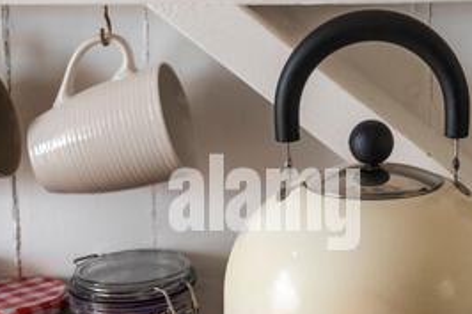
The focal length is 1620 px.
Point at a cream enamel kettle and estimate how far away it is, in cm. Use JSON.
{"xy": [394, 274], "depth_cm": 98.5}
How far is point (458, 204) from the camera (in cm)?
102.5
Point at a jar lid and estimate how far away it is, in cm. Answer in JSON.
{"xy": [132, 274], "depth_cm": 123.4}
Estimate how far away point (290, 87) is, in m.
1.036
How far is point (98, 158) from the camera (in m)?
1.172
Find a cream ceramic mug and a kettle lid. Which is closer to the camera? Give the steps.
Cream ceramic mug: at (112, 128), depth: about 116.3 cm
Kettle lid: at (373, 171), depth: about 104.6 cm
Depths: 104.6 < 116.3
Closer: kettle lid
